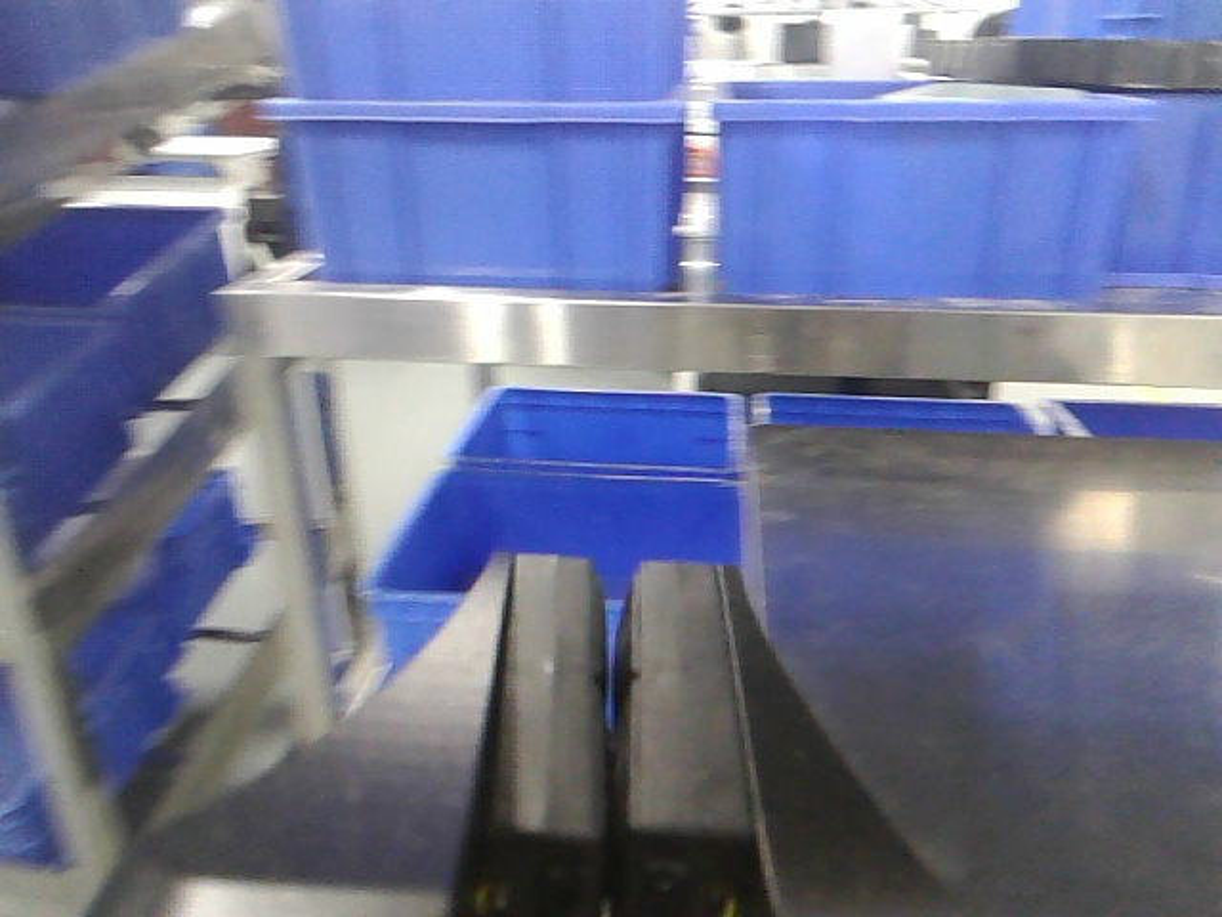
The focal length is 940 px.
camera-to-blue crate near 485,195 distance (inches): 31.0
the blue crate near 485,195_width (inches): 5.9
